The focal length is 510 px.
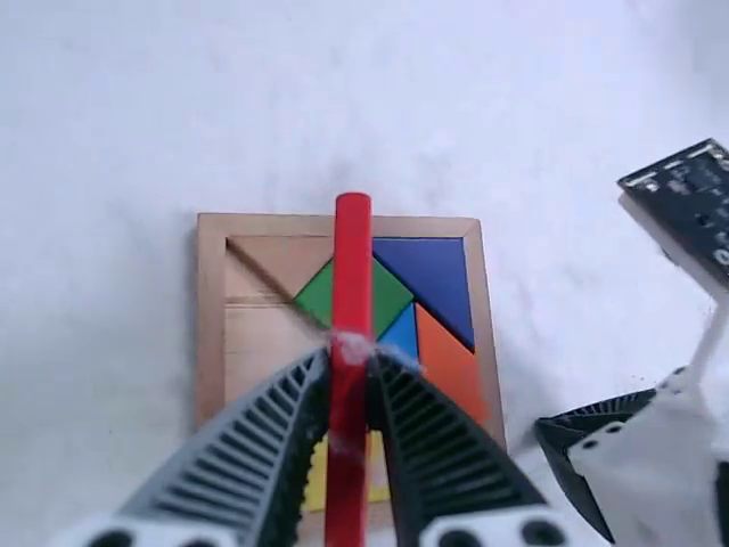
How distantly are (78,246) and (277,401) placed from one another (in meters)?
0.126

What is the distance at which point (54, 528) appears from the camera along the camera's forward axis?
0.556ft

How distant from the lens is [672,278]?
25.4cm

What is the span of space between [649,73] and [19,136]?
11.87 inches

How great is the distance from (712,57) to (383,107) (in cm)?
20.4

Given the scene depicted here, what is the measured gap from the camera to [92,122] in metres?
0.203

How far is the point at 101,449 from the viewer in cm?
17.8

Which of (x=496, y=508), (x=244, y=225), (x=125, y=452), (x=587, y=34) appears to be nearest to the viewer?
(x=496, y=508)

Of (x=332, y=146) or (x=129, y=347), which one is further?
(x=332, y=146)

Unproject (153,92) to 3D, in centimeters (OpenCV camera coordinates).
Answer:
(-8.6, -7.5, 21.2)

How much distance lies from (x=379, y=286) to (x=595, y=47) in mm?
182

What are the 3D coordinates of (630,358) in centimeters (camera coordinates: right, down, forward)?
(12.2, 3.8, 23.7)

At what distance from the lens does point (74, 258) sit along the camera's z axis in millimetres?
190

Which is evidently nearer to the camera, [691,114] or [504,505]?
[504,505]

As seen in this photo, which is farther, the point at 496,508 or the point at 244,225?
the point at 244,225

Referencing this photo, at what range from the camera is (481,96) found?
250 mm

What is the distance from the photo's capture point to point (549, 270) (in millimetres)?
237

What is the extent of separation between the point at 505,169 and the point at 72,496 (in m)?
0.218

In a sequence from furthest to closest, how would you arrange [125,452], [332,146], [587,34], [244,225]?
[587,34], [332,146], [244,225], [125,452]

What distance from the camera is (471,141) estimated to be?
0.243m

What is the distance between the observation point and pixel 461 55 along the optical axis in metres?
0.252

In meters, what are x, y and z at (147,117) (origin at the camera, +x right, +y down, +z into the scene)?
(-0.087, -0.064, 0.209)

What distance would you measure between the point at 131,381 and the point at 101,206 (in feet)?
0.220
